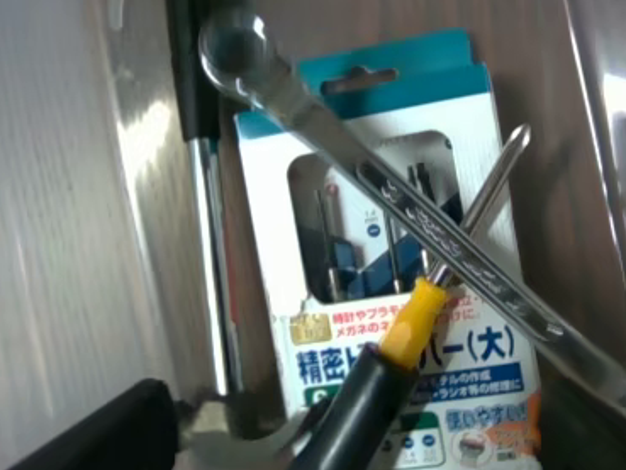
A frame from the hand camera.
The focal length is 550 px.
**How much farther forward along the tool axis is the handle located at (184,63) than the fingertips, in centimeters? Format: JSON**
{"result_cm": 10.6}

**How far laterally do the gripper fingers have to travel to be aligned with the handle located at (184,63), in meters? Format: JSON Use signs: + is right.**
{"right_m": -0.052}

